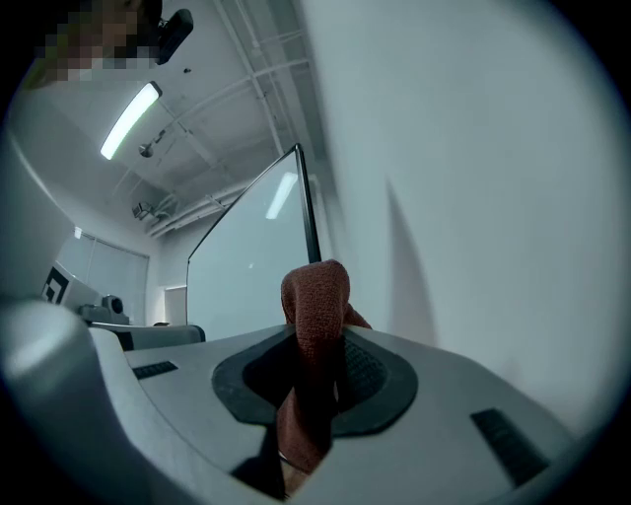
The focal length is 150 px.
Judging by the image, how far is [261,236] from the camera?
39.2 cm

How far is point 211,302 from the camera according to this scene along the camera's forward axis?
568mm

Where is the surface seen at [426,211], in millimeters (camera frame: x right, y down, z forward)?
(208, -75, 241)

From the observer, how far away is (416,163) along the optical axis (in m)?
0.23

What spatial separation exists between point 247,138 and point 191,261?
2081 mm

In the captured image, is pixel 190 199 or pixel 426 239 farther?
pixel 190 199

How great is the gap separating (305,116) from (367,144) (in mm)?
1970

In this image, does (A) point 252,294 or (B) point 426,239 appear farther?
(A) point 252,294

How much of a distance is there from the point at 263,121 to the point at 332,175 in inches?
51.40

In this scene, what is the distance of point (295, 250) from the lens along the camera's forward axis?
1.003 ft

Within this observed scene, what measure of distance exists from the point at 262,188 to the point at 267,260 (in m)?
0.24

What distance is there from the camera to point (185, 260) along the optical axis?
89.68 inches

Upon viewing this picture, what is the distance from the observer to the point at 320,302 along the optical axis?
0.09 meters

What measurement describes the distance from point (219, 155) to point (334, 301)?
3.04 m

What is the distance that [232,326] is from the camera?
426 mm

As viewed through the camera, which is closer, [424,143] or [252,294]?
[424,143]

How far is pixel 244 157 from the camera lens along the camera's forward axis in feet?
7.13

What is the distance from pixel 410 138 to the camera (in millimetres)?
214

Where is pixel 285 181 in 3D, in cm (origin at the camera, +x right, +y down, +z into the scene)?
(-8.5, -18.6, 37.5)

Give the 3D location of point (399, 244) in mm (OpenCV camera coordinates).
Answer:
(237, -20, 394)

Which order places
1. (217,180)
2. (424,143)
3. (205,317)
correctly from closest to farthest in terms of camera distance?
(424,143), (205,317), (217,180)

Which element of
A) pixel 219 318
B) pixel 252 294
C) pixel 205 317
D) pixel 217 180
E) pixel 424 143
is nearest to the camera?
pixel 424 143

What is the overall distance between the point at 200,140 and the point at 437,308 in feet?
9.86
